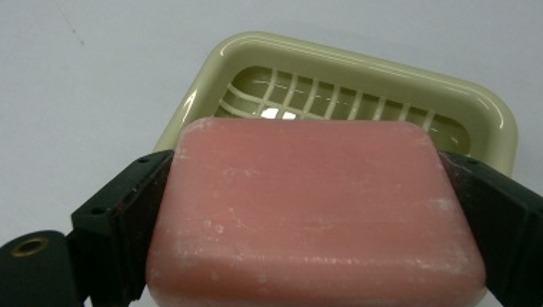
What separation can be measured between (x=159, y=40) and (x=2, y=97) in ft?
0.33

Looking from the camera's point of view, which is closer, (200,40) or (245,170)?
(245,170)

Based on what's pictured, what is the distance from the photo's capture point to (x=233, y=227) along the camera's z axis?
69mm

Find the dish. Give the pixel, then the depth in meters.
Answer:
[475,113], 0.112 meters

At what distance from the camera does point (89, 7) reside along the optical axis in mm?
209

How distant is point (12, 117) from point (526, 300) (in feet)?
0.80

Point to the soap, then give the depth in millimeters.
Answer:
(316,216), 70 millimeters

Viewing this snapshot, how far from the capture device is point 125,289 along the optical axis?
68 millimetres

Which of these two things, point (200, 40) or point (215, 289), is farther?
point (200, 40)

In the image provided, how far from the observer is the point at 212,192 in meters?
0.07

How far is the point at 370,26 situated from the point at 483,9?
60 mm

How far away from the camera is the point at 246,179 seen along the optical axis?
7.7cm

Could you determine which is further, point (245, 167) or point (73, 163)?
point (73, 163)

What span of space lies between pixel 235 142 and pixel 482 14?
161 mm

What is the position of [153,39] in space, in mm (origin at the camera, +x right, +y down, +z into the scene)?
(-72, -70, 190)

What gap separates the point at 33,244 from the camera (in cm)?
6.4

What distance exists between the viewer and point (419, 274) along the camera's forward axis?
63 mm

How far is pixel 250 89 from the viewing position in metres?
0.15

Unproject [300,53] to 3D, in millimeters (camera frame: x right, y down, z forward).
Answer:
(12, -42, 130)
